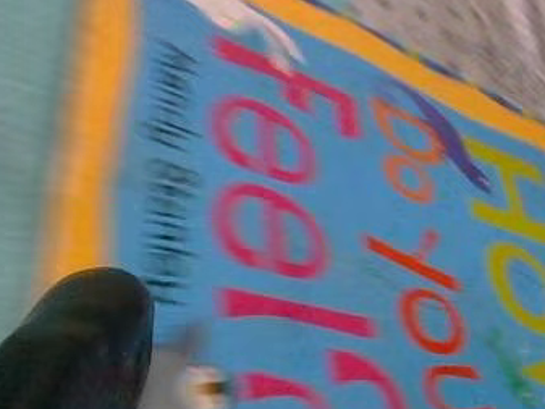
please estimate depth for the surface at (x=298, y=46)
Give it in cm. Format: JSON -> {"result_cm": 18.4}
How far is the surface at (x=476, y=89) from me, looking through this camera? Give it in cm. Format: JSON -> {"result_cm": 23.6}
Of the surface at (x=479, y=322) and the surface at (x=408, y=385), which one is farther from the camera? Format: JSON -> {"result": "surface at (x=479, y=322)"}
